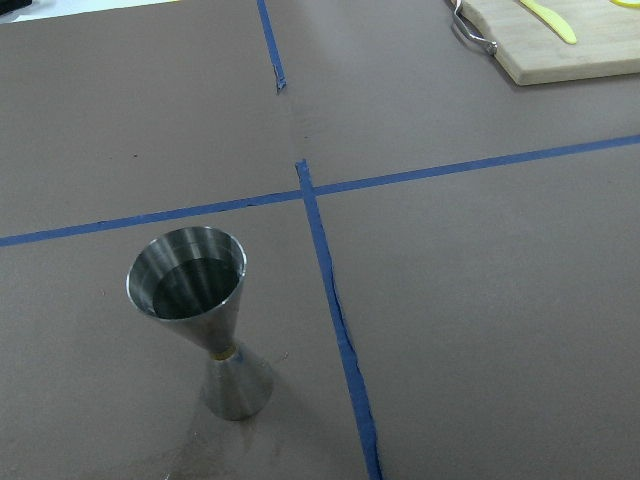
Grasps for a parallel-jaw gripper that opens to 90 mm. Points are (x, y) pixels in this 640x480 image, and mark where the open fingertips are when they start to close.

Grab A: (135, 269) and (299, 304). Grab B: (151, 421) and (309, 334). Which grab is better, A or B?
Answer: A

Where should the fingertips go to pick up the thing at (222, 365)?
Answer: [[127, 343], [274, 276]]

